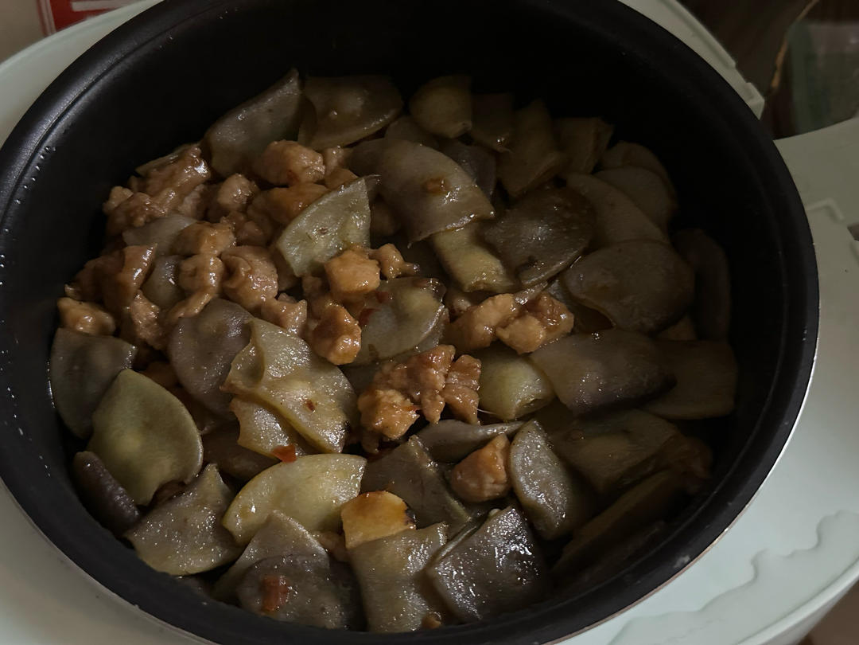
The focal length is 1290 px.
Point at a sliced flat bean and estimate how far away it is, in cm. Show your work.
Position in the image: (604, 369)
Endpoints: (530, 358), (670, 371)
Size in the image = √((670 − 530)² + (371 − 358)²) = 141 px
Physical size ≈ 3.9 cm
Distance = focal length × physical size ÷ size in the image = 1290 × 3.9 ÷ 141 = 35.7 cm
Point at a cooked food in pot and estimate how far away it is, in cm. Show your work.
Position in the image: (396, 354)
Endpoints: (51, 380), (726, 334)
Size in the image = √((726 − 51)² + (380 − 334)²) = 677 px
Physical size ≈ 19.2 cm
Distance = focal length × physical size ÷ size in the image = 1290 × 19.2 ÷ 677 = 36.6 cm
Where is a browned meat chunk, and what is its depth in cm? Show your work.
Position in the image: (420, 391)
Endpoints: (361, 412), (480, 371)
Size in the image = √((480 − 361)² + (412 − 371)²) = 126 px
Physical size ≈ 3.5 cm
Distance = focal length × physical size ÷ size in the image = 1290 × 3.5 ÷ 126 = 35.8 cm
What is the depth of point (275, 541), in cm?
34.0
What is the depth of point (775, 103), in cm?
48.3
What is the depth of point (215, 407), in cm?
35.8
